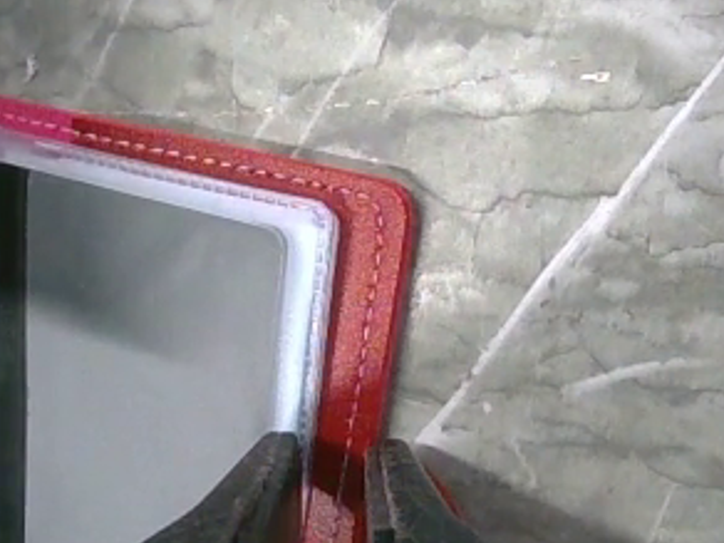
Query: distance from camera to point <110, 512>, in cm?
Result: about 17 centimeters
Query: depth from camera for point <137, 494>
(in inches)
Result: about 6 inches
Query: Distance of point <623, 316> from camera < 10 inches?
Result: yes
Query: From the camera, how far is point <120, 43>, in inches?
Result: about 6 inches
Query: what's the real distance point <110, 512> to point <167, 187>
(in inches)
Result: about 2 inches
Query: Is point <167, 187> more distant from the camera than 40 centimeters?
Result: no
